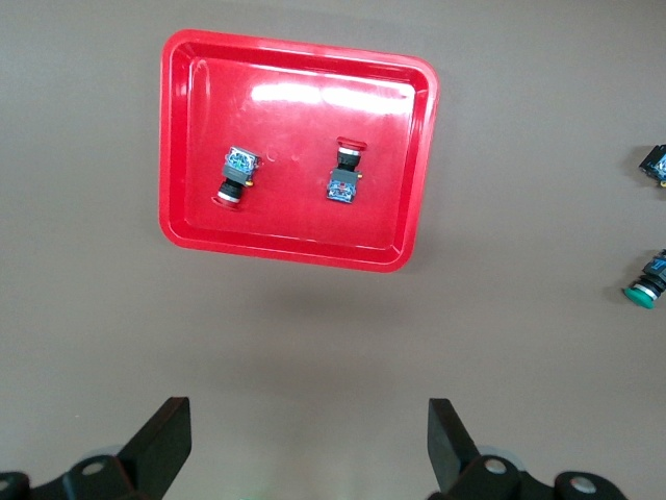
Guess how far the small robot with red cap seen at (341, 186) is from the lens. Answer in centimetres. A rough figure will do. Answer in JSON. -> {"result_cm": 50}
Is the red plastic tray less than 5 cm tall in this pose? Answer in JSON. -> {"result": true}
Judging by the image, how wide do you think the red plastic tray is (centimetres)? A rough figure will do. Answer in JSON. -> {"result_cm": 33}
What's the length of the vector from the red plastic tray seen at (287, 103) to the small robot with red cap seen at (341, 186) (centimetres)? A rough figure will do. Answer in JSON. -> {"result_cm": 13}
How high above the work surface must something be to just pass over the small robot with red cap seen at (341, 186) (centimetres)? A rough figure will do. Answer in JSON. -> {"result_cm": 3}
